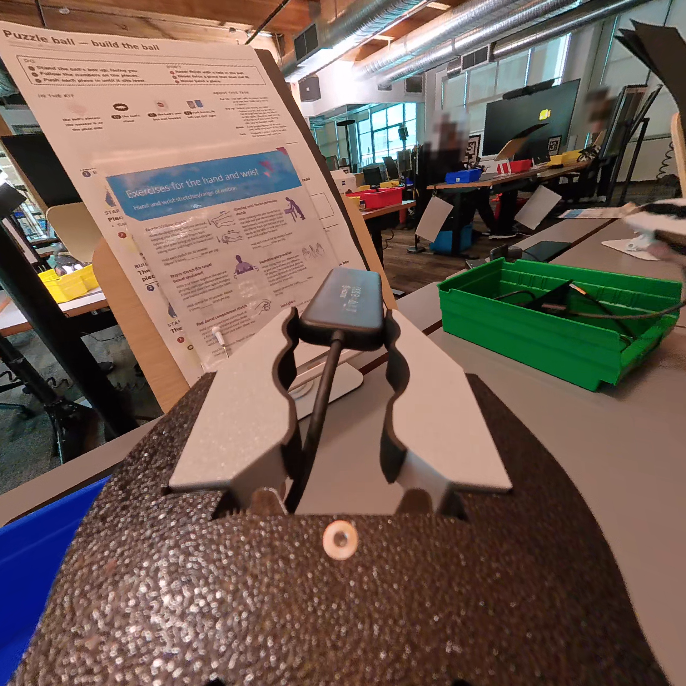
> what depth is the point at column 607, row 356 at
0.37 m.
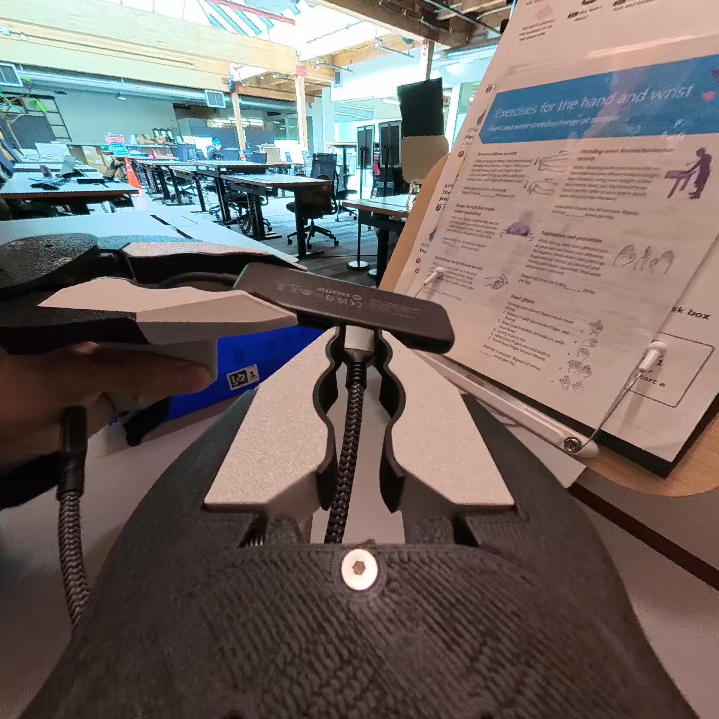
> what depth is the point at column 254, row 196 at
3.77 m.
